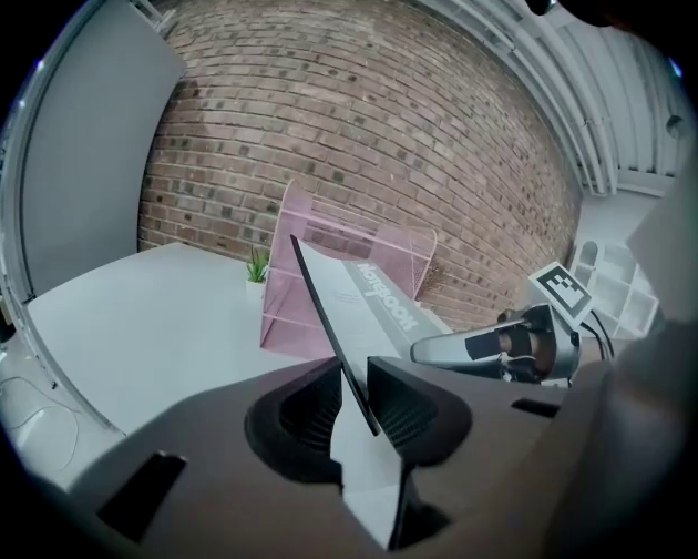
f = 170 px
**Question:** Give a pixel on any organizer, and its distance along the optical axis in cm. If something is missing from the image, reply "N/A".
**Answer:** 285,305, 25.7 centimeters

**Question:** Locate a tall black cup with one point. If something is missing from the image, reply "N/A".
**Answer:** N/A

**Question:** Would you say the spot at 335,171 sits under 100 centimeters away from the camera? Reply YES or NO.
**Answer:** YES

